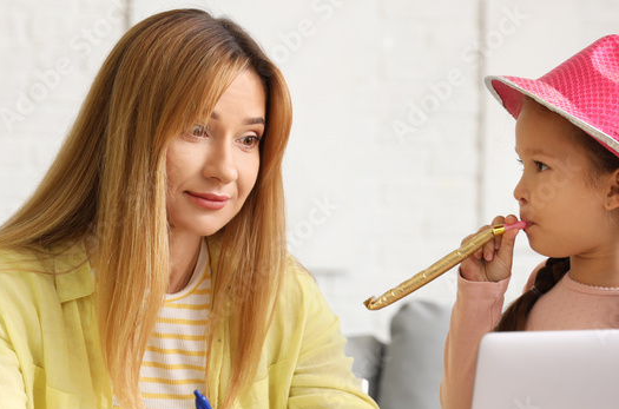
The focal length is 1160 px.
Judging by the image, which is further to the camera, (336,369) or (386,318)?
(386,318)

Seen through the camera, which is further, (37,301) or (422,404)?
(422,404)

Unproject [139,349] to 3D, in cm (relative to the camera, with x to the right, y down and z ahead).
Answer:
(-21, 18, 143)

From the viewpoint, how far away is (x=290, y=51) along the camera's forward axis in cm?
372

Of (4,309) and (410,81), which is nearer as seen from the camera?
(4,309)

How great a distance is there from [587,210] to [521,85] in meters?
0.16

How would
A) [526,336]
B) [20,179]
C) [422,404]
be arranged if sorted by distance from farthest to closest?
[20,179] → [422,404] → [526,336]

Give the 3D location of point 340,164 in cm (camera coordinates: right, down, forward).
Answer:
(10, -13, 374)

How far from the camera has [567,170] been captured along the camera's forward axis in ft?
4.19

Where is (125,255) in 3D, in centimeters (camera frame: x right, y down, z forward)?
(-22, 6, 142)

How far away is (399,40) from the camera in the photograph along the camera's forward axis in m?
3.81

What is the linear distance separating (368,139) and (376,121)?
64mm

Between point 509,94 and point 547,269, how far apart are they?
0.22 metres

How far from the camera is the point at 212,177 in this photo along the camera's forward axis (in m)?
1.45

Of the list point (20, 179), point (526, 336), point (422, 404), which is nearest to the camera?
point (526, 336)

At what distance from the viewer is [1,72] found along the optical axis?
370 cm

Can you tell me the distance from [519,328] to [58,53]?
2.61m

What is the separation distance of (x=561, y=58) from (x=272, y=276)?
8.21ft

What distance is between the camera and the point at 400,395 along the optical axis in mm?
2308

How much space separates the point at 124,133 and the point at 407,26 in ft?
8.10

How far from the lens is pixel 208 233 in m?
1.52

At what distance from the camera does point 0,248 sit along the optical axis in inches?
57.0

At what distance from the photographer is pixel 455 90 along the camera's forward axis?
12.5ft
